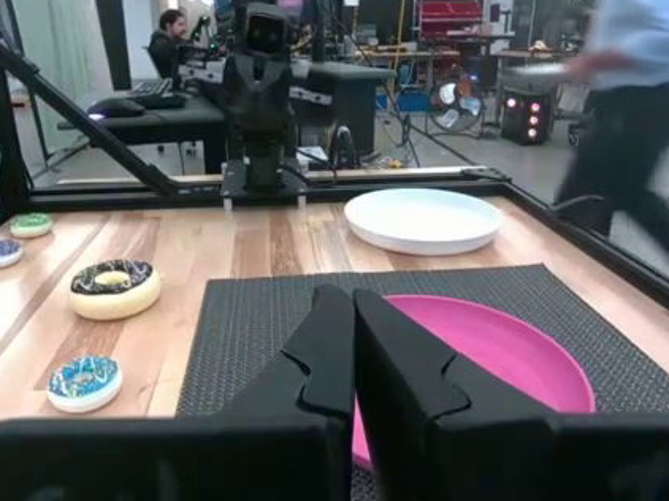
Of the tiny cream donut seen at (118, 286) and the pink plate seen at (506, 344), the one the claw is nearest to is the pink plate.
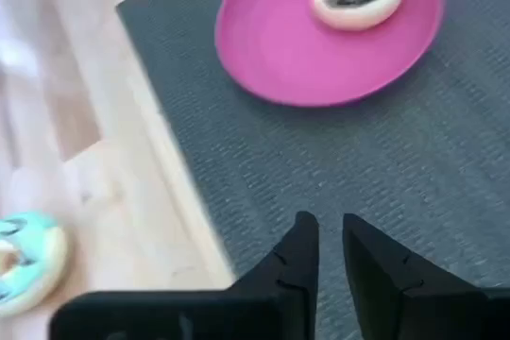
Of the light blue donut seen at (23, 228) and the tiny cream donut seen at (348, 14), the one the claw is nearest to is the tiny cream donut.
